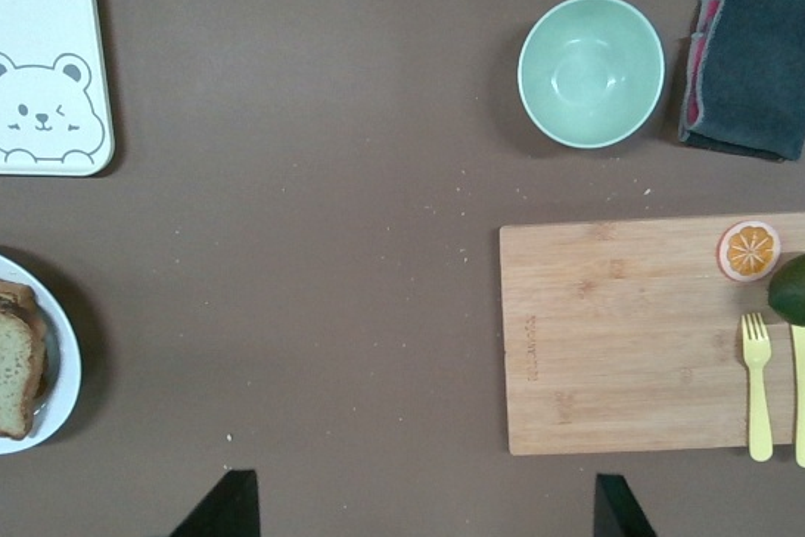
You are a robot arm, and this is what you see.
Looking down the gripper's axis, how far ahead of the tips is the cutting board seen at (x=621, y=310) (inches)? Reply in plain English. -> Projected onto the approach axis, the distance from the fingertips to the cutting board seen at (x=621, y=310) comes to 15.2 inches.
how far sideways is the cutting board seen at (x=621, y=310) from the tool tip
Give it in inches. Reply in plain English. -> The TCP must translate sideways to align with the cutting board seen at (x=621, y=310), by 6.3 inches to the right.
